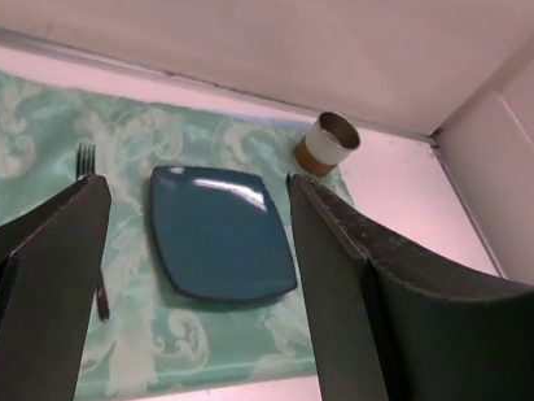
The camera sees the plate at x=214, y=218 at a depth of 63.1 centimetres.
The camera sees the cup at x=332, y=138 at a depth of 79.1 centimetres.
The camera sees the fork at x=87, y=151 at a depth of 61.9 centimetres.
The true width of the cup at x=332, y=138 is 6.6 centimetres.
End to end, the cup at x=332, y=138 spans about 10.1 centimetres.
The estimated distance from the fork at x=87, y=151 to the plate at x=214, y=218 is 17.7 centimetres.
